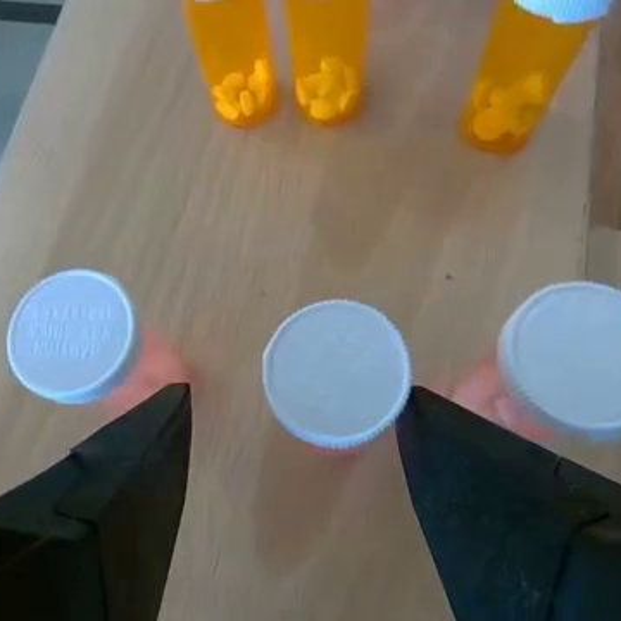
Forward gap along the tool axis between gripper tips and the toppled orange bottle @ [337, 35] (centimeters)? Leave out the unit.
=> 7.1
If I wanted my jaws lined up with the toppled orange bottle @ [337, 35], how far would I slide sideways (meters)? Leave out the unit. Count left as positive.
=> -0.012
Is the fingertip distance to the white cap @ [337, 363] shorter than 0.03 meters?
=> yes
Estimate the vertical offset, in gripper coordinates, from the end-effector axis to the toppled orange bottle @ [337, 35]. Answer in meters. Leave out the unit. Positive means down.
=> -0.075
